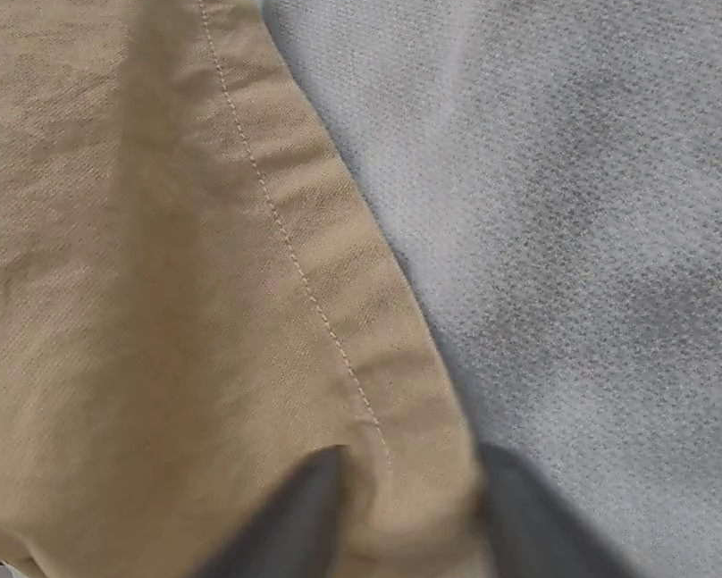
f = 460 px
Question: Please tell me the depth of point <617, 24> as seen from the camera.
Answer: 0.07 meters.

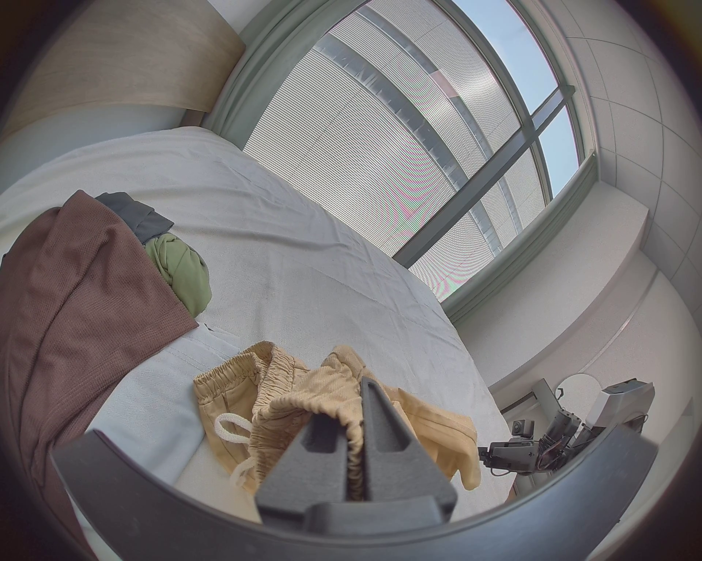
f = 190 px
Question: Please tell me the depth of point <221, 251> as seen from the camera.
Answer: 0.31 meters.

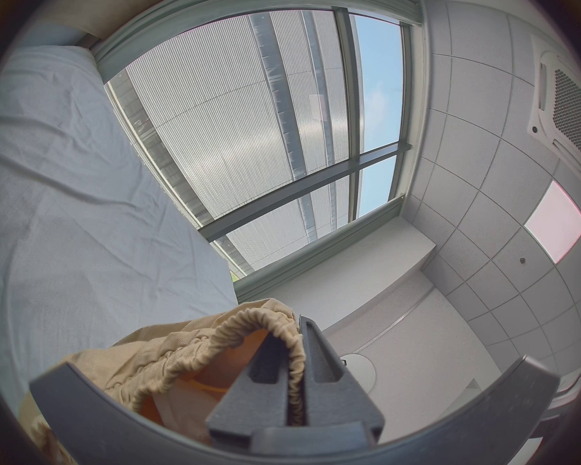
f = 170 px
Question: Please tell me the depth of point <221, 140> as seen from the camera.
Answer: 1.01 meters.

